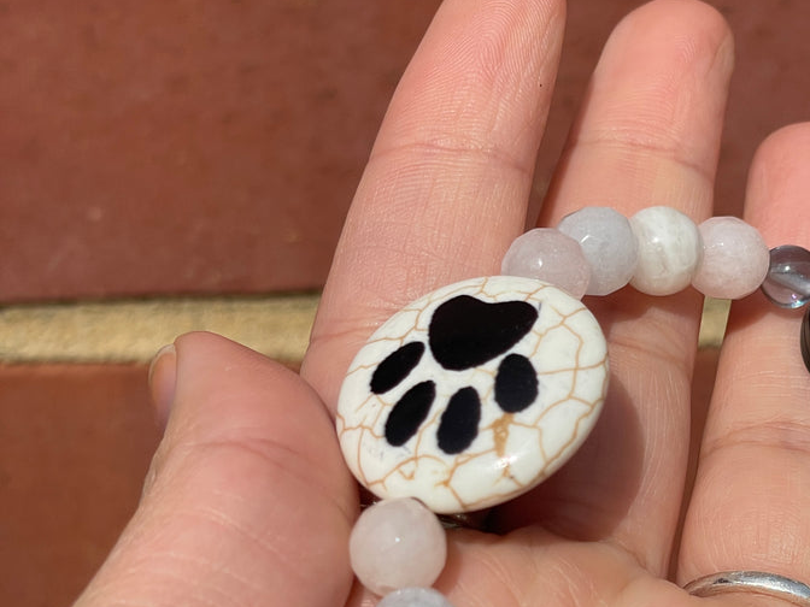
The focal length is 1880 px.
1. The paw print bead at (471, 392) and the spot at (19, 398): how much farther off is the second one, in millimetres?
36 millimetres.
2. Say how far the silver ring at (758, 587) is from the stretch bracelet at (541, 405). (in millimetres)
33 millimetres.
3. At what distance from the camera does the silver ring appear, in millimetres?
194 millimetres.
4. Could you estimate how much farther the spot at (600, 71) is from the camera than the stretch bracelet at (541, 405), in millimetres?
33 millimetres.
5. Report the depth value at the spot at (663, 75). (in millimetres)
205 millimetres.
6. how far is the paw print bead at (471, 392) from the spot at (66, 39) in real life
(in millimetres)
63 millimetres.
